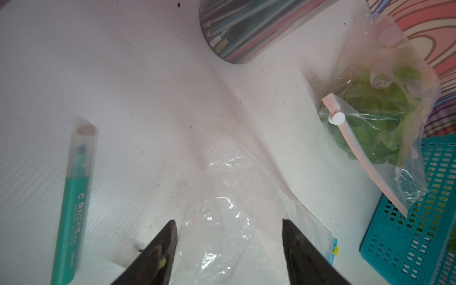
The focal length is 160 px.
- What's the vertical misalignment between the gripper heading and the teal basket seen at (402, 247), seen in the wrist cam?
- The vertical component of the teal basket's offset from the gripper axis, in the wrist image, is 8.1 inches down.
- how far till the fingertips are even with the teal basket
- To be level with the teal basket, the gripper must still advance 4.4 inches.
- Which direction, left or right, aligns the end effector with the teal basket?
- Aligning the TCP with the teal basket requires a shift to the right.
